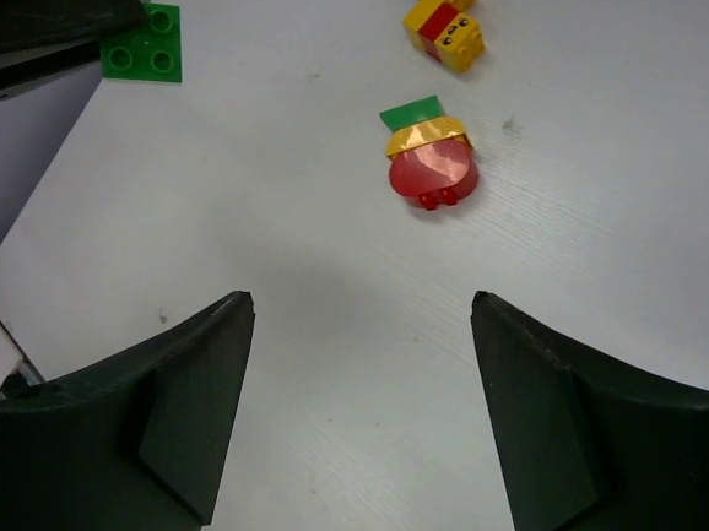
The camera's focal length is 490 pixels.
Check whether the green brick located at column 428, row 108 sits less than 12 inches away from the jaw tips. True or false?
True
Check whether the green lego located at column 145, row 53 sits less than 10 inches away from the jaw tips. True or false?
True
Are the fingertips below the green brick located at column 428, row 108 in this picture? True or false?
True
